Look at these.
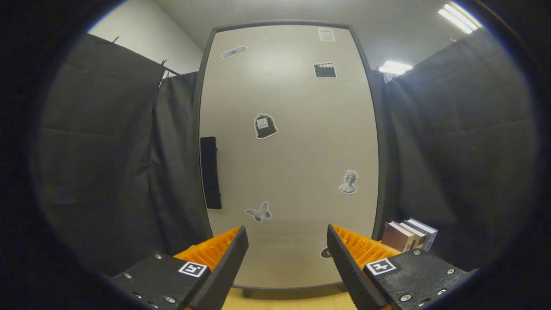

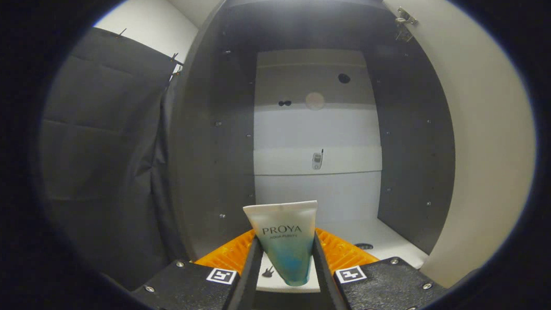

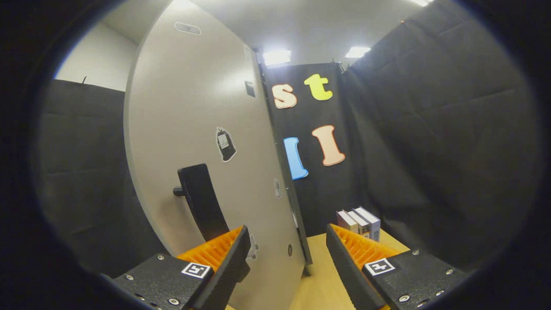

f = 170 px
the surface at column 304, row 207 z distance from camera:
1122 millimetres
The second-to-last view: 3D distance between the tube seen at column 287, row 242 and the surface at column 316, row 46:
586 millimetres
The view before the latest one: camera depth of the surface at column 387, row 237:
270 millimetres
